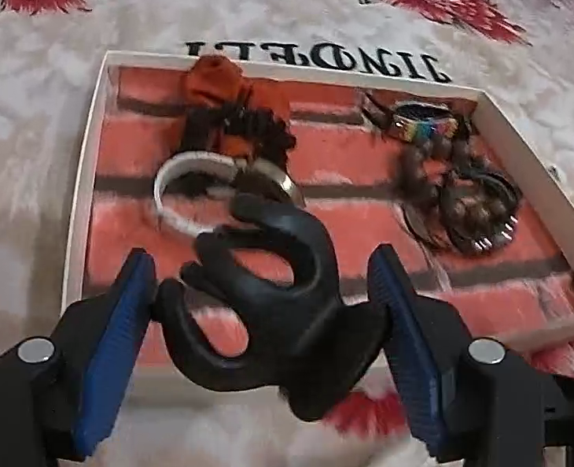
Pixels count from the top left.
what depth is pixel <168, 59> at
32.3 cm
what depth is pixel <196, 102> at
28.8 cm
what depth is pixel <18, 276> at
21.7 cm
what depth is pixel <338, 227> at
29.5 cm
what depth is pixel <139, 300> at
10.4 cm
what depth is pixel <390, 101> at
38.9 cm
